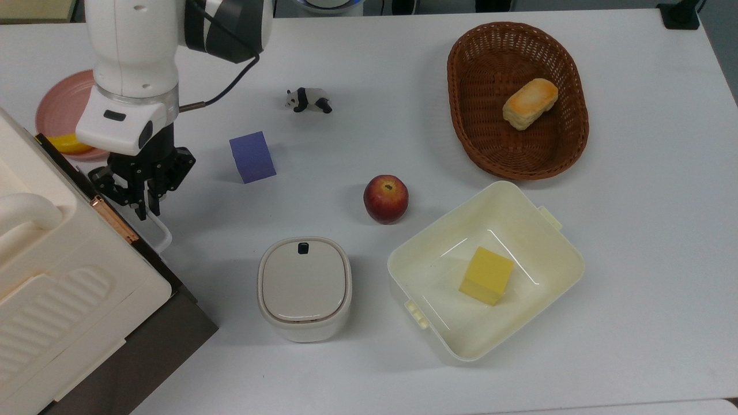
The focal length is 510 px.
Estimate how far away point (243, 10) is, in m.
0.566
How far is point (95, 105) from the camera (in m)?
0.544
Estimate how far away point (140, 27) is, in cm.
49.3
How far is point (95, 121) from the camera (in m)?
0.535
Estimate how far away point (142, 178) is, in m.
0.659
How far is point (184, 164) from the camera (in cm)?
69.7
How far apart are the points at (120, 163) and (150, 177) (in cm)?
5.0
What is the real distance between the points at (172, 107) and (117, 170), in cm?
12.0
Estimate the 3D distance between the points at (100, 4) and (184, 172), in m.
0.268
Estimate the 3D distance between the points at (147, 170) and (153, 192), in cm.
5.0
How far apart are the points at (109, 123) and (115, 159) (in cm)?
9.9
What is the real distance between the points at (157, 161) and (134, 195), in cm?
8.4
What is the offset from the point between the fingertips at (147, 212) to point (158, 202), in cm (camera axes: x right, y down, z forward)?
2.2, -1.5, -1.7
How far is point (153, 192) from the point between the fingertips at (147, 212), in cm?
4.6
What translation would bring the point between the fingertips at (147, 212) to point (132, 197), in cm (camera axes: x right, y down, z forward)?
0.0, -2.1, -4.8
